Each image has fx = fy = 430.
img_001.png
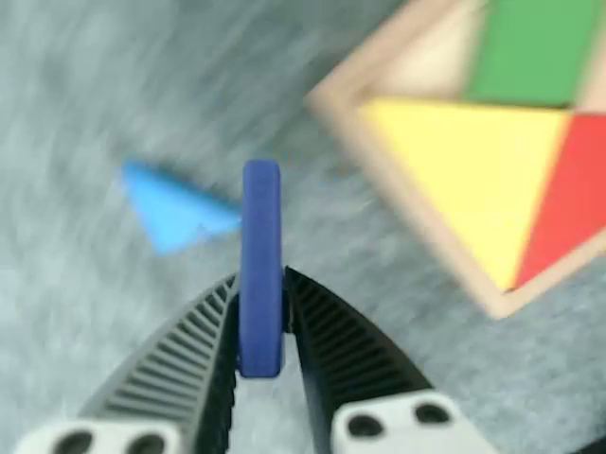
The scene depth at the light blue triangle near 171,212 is 15.0 centimetres.
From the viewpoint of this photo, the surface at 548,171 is 14.5 centimetres away.
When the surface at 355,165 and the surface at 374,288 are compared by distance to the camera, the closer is the surface at 355,165.
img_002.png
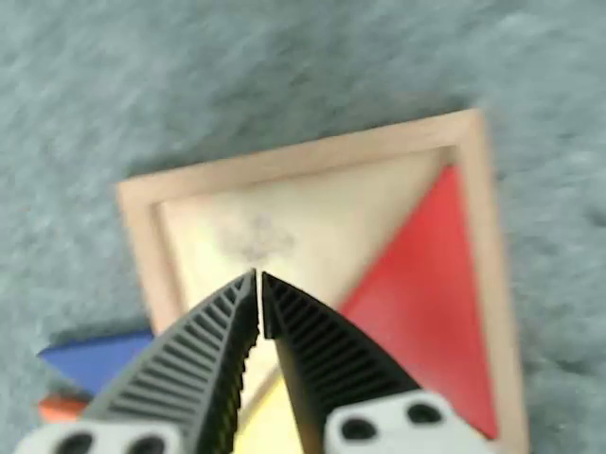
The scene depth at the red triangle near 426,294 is 17.5 centimetres.
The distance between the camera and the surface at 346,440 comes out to 7.0 centimetres.
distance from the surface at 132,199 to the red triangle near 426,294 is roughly 12.5 centimetres
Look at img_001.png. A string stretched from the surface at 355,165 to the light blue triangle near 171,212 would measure 6.6 centimetres.
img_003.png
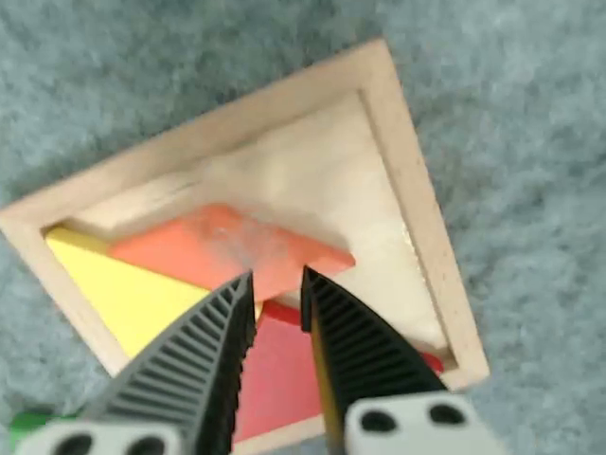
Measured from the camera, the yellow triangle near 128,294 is 14.6 centimetres away.
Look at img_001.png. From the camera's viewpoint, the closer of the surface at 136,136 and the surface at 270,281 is the surface at 270,281.
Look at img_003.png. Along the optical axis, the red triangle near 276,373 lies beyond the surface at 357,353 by 6.7 centimetres.
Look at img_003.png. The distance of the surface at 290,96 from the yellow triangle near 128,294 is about 8.4 centimetres.
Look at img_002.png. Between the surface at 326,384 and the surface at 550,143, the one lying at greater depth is the surface at 550,143.
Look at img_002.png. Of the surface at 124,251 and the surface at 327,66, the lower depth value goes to the surface at 327,66.
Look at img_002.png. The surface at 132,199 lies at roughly 17.4 centimetres from the camera.
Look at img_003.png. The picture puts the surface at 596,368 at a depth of 16.9 centimetres.
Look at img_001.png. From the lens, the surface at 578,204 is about 15.3 centimetres away.
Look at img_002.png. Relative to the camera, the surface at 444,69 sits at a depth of 16.1 centimetres.
